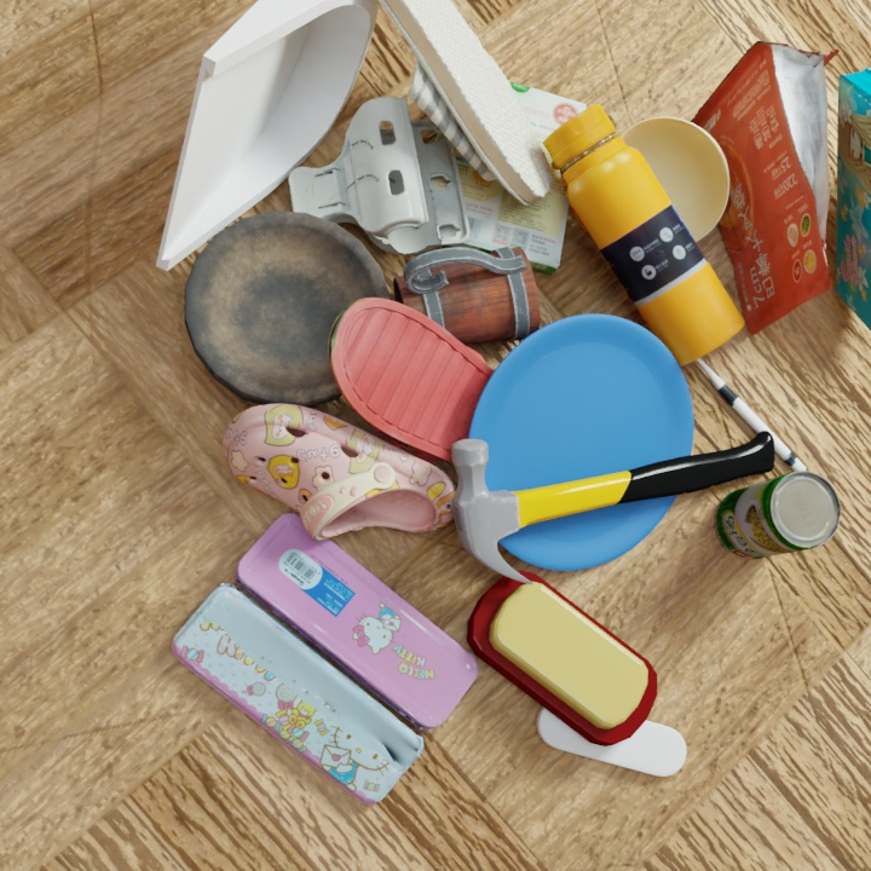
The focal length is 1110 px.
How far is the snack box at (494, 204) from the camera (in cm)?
101.6
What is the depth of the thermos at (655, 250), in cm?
98.6
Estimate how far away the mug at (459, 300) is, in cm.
94.3
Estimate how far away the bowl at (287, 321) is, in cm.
91.9
